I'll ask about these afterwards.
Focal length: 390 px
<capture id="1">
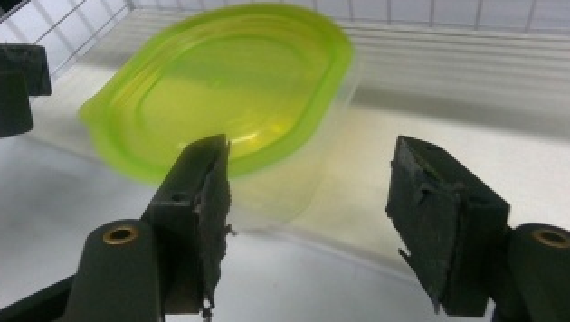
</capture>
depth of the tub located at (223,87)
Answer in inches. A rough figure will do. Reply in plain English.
Around 7 inches.
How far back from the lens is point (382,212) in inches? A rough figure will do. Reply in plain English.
The depth is 7 inches.
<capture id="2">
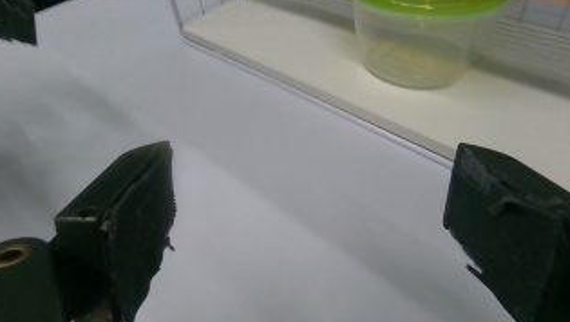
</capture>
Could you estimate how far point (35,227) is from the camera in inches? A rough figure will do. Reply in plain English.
9 inches, roughly.
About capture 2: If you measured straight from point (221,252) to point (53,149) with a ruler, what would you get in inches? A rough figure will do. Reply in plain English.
6 inches or so.
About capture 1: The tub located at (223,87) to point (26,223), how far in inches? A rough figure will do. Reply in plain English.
They're about 6 inches apart.
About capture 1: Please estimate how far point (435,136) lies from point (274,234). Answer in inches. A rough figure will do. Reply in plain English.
Estimated: 4 inches.
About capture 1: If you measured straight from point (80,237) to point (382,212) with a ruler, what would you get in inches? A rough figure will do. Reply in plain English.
7 inches
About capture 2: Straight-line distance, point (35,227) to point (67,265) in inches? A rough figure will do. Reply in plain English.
Somewhere around 8 inches.
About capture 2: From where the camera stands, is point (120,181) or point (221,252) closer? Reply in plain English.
Going with point (120,181).
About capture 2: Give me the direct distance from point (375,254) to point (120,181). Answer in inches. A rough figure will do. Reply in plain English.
That's roughly 6 inches.
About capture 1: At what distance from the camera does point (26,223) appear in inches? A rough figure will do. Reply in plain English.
9 inches.
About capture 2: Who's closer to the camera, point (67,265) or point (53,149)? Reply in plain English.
Point (67,265) is in front.
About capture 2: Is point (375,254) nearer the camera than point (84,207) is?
No
